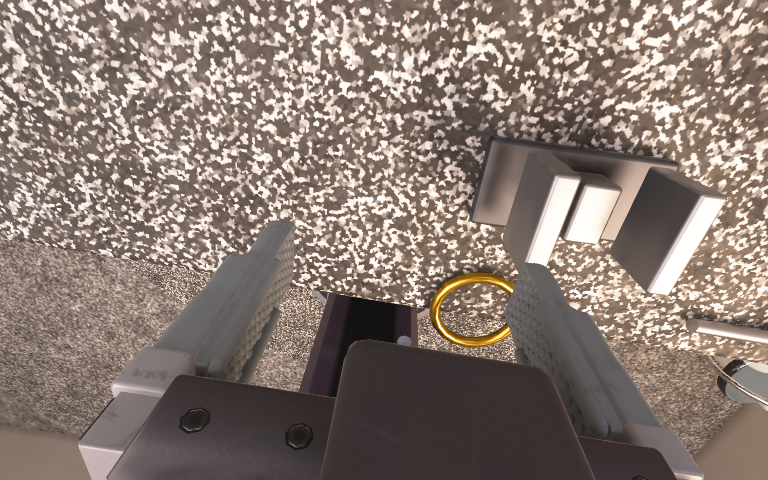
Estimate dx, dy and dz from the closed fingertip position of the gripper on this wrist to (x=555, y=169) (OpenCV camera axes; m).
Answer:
(0.103, -0.059, 0.081)

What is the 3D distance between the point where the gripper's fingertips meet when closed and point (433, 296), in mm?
253

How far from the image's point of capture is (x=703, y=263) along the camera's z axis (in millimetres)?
363

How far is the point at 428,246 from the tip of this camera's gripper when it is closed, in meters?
0.218

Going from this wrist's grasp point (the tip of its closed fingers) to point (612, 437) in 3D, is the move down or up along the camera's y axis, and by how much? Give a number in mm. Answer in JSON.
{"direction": "down", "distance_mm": 34}

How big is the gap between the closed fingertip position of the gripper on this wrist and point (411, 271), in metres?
0.233

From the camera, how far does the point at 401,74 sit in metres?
0.298

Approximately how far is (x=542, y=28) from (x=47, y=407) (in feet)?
8.428

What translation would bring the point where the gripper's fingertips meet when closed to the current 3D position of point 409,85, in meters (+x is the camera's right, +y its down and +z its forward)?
(0.012, -0.140, 0.144)

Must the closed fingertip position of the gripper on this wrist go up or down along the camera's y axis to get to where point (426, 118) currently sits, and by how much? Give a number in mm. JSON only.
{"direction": "up", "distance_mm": 116}

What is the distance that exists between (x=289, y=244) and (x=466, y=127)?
0.225 meters

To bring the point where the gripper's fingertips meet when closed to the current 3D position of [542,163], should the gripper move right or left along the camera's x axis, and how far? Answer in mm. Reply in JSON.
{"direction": "right", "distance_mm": 101}

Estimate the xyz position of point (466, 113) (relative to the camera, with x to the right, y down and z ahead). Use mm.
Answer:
(70, -107, 310)

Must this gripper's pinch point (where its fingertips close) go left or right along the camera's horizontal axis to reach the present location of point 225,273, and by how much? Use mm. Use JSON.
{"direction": "left", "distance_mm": 58}

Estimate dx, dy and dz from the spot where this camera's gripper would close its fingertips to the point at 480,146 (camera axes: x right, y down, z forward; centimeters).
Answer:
(7.6, -9.5, 16.5)

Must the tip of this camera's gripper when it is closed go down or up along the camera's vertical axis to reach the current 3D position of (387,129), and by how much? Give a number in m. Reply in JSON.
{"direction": "up", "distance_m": 0.109}

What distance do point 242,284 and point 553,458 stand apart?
0.302 ft

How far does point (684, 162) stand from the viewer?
1.044ft

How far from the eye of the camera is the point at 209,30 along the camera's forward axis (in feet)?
0.957

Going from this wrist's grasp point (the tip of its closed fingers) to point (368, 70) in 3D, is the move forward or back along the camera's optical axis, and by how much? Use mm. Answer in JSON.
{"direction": "forward", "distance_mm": 141}
